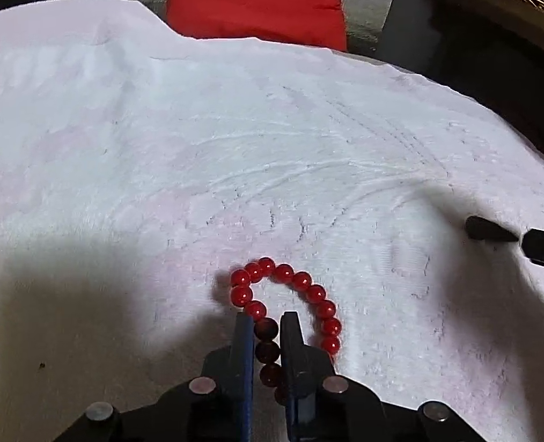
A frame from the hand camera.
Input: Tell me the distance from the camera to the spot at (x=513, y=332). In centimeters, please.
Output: 16.0
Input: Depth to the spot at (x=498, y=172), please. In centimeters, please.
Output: 31.4
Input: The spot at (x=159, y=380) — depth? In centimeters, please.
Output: 11.9
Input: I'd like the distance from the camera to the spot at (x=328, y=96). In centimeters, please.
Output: 33.6
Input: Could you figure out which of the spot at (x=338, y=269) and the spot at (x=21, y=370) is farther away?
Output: spot at (x=338, y=269)
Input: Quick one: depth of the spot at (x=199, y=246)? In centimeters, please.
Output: 16.7
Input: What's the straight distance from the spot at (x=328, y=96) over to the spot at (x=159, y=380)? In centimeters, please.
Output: 31.4
